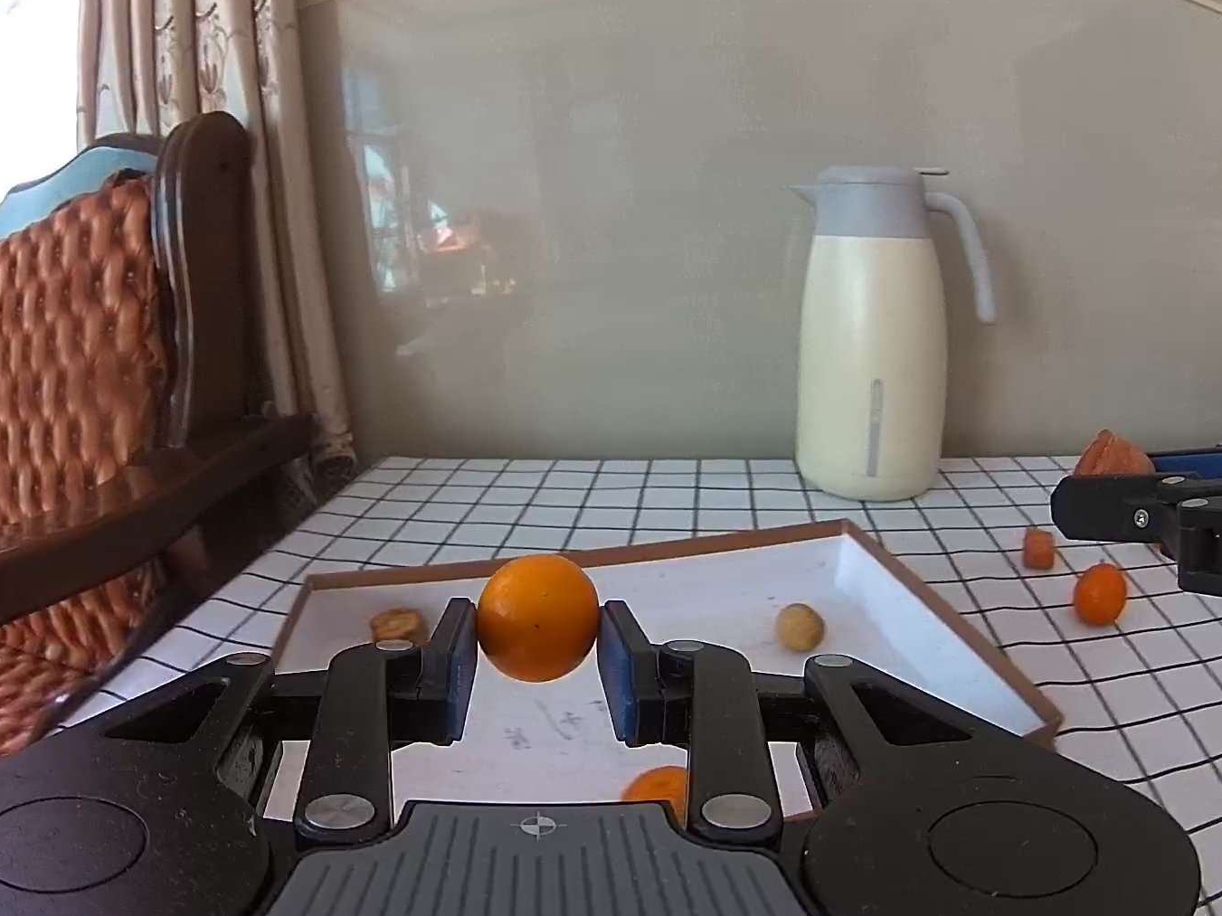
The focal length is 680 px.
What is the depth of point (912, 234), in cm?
46.6
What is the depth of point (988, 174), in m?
0.53
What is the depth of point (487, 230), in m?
0.69
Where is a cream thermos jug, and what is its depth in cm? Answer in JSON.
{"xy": [873, 312], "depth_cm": 48.4}
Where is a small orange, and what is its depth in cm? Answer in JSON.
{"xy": [536, 622], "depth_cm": 14.3}
